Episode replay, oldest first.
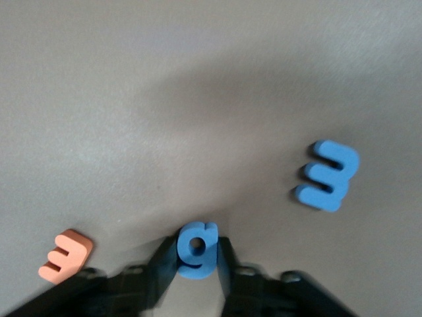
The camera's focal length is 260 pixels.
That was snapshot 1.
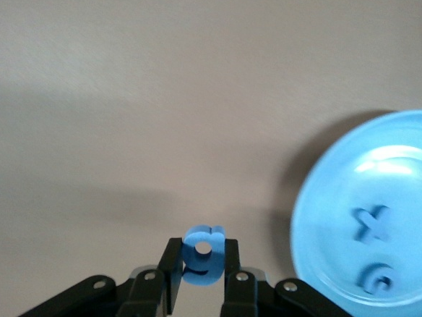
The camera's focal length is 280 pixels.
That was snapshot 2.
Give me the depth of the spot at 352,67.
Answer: I'd estimate 9.0 inches.
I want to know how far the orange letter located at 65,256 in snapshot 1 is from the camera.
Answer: Estimated at 6.0 inches.
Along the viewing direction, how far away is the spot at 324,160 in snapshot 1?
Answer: Its depth is about 5.8 inches.
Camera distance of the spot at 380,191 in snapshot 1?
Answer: It's 5.9 inches away.
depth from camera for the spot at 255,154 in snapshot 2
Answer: Maybe 9.3 inches.
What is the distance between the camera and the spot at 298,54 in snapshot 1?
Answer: It's about 5.4 inches away.
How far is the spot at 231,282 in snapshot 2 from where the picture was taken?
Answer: That's 4.5 inches.
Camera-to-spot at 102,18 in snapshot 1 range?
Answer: 5.3 inches or so.
